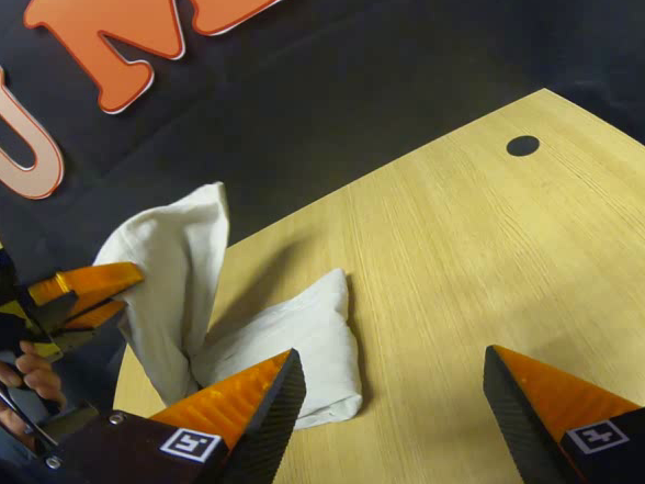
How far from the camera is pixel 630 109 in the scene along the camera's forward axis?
371 mm

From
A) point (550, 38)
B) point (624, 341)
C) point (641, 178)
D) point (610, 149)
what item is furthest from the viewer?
point (550, 38)

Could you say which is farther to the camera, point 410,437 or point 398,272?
point 398,272

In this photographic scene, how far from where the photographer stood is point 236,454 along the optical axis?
8.0 centimetres

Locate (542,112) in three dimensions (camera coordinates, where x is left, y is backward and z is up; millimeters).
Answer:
(-352, -450, 235)

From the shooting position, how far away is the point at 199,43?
1.301 feet

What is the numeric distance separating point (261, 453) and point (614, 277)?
336 millimetres

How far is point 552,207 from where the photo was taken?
1.131 feet

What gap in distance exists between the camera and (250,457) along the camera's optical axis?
0.284ft

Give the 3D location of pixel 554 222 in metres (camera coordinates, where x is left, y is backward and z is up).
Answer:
(-0.259, -0.332, 0.020)

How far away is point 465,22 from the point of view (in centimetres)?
39.1

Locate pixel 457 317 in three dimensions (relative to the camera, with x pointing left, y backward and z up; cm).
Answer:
(-13.8, -34.1, -9.3)

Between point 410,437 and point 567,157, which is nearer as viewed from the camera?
point 410,437

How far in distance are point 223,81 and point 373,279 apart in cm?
38.6

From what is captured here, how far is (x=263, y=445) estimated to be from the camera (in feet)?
0.32

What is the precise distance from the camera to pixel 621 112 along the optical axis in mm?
391

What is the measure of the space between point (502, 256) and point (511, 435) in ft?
0.98

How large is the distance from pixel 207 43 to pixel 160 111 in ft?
0.48

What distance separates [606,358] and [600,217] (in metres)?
0.18

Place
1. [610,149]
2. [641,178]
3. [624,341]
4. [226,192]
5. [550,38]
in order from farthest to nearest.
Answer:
[226,192] > [550,38] > [610,149] > [641,178] > [624,341]

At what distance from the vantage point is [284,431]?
11.7 cm

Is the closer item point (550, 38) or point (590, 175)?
point (590, 175)

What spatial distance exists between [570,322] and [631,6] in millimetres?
520
